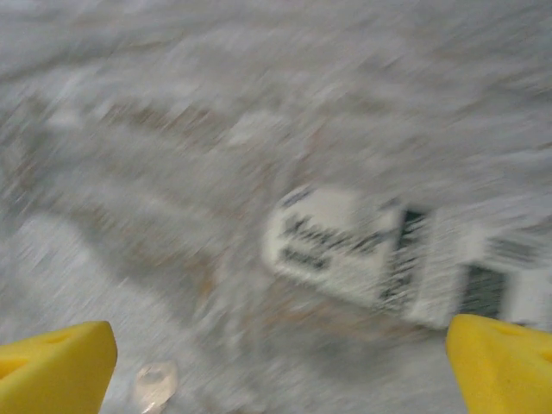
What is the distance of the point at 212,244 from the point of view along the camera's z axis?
9.24 inches

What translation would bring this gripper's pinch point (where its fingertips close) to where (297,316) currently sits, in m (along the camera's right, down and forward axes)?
(0.012, 0.032, 0.115)

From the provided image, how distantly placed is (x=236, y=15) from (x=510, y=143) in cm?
26.6

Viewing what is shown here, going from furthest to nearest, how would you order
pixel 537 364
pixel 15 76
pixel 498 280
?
1. pixel 15 76
2. pixel 498 280
3. pixel 537 364

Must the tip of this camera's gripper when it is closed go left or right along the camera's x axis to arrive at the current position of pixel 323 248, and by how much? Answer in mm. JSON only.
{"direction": "right", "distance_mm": 24}

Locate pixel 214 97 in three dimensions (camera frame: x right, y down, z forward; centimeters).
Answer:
(-5.4, -9.4, 28.8)

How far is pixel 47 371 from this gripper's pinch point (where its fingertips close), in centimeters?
5.4

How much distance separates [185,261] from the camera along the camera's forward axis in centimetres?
23.2

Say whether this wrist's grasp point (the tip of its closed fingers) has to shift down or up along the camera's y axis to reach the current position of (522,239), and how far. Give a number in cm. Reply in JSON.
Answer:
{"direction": "up", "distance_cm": 1.9}

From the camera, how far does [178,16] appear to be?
33.8 centimetres

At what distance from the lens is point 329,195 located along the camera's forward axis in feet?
0.647

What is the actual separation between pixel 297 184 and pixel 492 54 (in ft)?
0.635

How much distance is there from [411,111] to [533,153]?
0.087 meters

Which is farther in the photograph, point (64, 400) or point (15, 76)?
point (15, 76)

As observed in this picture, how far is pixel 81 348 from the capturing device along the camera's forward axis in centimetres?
8.1

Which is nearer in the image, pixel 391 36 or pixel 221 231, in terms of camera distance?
pixel 221 231

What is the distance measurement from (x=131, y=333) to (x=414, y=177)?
0.714ft

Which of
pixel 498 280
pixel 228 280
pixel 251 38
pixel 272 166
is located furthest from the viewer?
pixel 251 38

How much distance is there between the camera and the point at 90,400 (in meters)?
0.084

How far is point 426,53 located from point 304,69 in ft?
0.337

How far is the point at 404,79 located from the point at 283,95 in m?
0.098

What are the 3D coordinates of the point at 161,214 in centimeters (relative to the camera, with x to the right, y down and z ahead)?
(-8.6, 0.5, 24.9)

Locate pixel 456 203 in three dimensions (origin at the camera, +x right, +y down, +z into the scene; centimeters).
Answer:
(12.0, -0.3, 22.5)

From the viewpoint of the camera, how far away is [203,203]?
0.249 metres

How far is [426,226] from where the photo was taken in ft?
0.591

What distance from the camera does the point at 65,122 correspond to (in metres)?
0.299

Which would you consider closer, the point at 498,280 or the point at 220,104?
the point at 498,280
